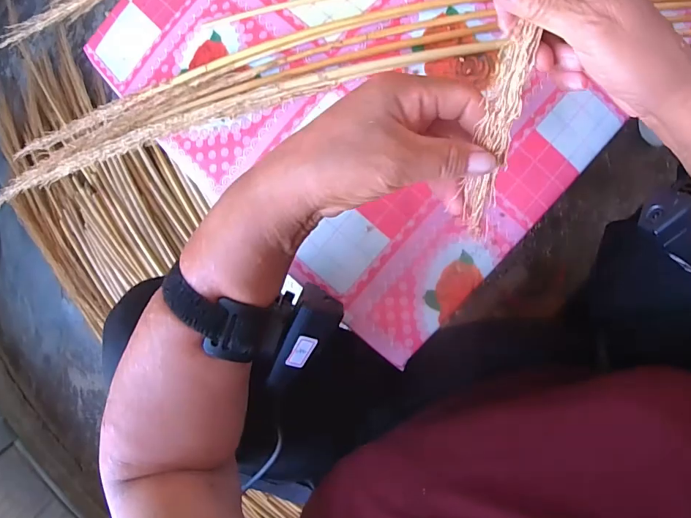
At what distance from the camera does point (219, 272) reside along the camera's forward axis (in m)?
0.23

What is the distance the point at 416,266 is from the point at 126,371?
0.24m

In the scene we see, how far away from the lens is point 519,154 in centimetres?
33.8

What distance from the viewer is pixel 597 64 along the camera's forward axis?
0.16m

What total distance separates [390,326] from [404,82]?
0.725 ft

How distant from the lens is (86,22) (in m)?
0.69

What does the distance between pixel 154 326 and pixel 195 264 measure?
0.153ft

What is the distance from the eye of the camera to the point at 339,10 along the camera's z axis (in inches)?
13.39

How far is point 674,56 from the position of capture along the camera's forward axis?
0.14 meters

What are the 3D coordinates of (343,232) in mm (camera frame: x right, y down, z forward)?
(-2, -21, 369)

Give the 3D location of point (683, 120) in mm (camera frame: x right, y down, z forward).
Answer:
(154, -65, 158)

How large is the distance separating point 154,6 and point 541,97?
37.3 cm

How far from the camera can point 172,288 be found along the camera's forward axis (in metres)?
0.24

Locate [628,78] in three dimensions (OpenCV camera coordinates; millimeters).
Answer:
(121, -81, 158)

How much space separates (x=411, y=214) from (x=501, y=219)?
0.07m

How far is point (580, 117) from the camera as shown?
325 millimetres

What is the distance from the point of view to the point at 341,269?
37.3 cm
